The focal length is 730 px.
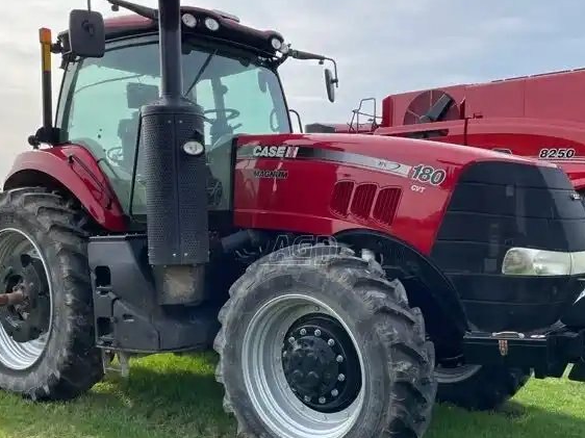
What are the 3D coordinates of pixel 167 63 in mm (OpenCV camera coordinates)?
(-696, -860, 4125)

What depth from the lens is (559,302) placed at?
387 cm

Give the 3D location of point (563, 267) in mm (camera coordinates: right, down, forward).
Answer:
(1412, 255, 3805)

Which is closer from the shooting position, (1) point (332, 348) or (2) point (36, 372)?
(1) point (332, 348)

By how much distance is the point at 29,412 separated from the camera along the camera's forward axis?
4.60 meters

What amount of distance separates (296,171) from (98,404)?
207 cm

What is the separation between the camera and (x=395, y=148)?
4.02 m

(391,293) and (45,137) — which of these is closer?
(391,293)

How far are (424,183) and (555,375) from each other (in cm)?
119

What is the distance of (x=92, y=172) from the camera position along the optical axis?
4955 mm

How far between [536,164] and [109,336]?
2691 millimetres

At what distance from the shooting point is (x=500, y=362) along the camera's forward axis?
3688 mm

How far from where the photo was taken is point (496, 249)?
3.77 metres

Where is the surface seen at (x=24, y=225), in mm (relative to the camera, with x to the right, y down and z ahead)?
(-1817, 43, 4999)

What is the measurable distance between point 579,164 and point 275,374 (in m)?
6.93

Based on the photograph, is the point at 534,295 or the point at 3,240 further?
the point at 3,240

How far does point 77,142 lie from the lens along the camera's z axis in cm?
527

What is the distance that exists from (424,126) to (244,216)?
6869mm

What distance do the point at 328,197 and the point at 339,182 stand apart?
11 cm

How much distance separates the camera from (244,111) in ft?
16.8

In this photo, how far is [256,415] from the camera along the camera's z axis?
3844 millimetres
